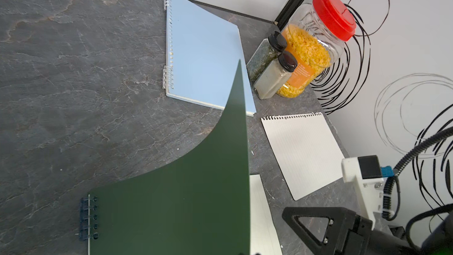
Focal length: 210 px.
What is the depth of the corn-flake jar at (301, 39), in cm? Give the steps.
Actual size ≈ 12.7 cm
Edges: (287, 23), (327, 67)
Size in pixels = √((327 − 287)² + (67 − 23)²) = 59 px
Distance from the camera = focal length × actual size / size in pixels = 210 × 12.7 / 59 = 45.2 cm
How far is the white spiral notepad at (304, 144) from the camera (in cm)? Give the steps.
Actual size ≈ 18.0 cm
Edges: (292, 115), (322, 187)
Size in pixels = √((322 − 292)² + (187 − 115)²) = 78 px
Distance from the camera = focal length × actual size / size in pixels = 210 × 18.0 / 78 = 48.5 cm
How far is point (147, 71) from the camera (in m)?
0.359
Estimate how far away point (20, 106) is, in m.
0.243
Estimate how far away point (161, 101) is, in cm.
34.9
